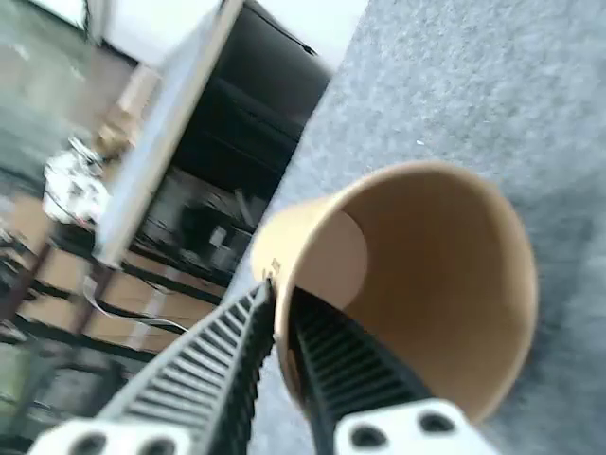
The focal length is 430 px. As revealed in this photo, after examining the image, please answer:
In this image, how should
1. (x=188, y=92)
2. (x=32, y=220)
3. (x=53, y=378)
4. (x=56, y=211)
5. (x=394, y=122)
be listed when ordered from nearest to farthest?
1. (x=394, y=122)
2. (x=188, y=92)
3. (x=56, y=211)
4. (x=32, y=220)
5. (x=53, y=378)

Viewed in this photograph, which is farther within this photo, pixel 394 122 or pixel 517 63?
pixel 394 122

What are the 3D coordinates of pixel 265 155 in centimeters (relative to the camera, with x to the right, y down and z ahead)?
(-11.4, -23.3, 133.0)

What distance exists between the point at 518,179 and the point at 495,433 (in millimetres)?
86

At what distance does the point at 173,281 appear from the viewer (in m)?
1.728

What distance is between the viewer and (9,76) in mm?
2043

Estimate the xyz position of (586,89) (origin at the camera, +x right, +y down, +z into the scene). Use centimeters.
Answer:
(9.8, -4.9, 14.8)

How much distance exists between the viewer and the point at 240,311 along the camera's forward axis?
0.365ft

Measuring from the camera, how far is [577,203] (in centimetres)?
13.5

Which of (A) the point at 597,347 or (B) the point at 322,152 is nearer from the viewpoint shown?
(A) the point at 597,347

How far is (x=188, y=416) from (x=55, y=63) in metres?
2.481

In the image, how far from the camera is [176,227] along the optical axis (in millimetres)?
1749

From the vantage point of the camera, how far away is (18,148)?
84.69 inches

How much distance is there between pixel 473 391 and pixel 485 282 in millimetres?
34

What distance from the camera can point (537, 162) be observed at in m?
0.151

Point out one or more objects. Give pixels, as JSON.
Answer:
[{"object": "held paper cup", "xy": [426, 285]}]

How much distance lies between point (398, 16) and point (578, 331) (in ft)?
0.746

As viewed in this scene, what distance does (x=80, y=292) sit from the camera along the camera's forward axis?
155.6cm
